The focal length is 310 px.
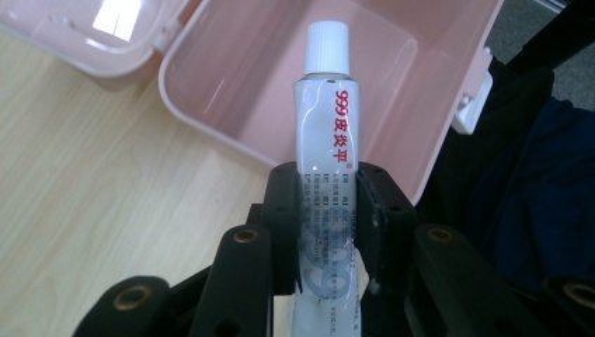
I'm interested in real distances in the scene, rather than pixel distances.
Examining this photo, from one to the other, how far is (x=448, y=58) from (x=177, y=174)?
0.811 feet

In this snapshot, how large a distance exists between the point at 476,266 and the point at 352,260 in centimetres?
4.3

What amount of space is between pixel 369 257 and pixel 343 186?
2.3 cm

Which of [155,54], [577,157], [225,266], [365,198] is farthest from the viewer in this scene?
[577,157]

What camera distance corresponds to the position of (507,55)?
104.3 centimetres

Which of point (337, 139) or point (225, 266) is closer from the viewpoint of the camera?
point (225, 266)

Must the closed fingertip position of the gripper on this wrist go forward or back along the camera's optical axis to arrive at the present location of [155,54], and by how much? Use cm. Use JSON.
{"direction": "forward", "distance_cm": 4.8}

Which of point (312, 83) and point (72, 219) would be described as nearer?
point (312, 83)

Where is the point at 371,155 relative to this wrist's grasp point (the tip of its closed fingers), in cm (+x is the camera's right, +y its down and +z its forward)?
(6.2, -2.1, 18.3)

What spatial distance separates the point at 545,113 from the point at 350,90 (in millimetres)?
399

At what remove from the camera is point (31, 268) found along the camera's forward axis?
251 mm

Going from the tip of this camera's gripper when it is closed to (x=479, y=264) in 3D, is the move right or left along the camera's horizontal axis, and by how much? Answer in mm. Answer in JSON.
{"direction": "right", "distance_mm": 27}

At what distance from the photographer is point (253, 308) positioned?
5.1 cm

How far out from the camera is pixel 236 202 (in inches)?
11.04

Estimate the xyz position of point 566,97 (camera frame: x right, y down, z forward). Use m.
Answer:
(0.928, -0.246, 1.044)

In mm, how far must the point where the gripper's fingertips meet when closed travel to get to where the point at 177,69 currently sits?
119

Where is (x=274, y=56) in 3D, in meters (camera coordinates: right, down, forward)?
(-0.023, -0.110, 0.300)

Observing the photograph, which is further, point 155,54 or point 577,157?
point 577,157

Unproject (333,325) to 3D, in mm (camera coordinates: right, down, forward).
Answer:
(11, 50, 97)

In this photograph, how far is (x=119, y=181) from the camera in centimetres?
26.8

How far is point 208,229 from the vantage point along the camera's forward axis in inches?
10.82

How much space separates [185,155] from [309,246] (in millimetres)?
214

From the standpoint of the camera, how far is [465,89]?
180mm

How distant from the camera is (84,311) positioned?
0.833 ft

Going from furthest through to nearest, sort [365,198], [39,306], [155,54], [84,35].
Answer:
[39,306] > [84,35] > [155,54] > [365,198]

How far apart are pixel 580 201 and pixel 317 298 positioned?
37.6cm

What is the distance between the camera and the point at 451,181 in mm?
380
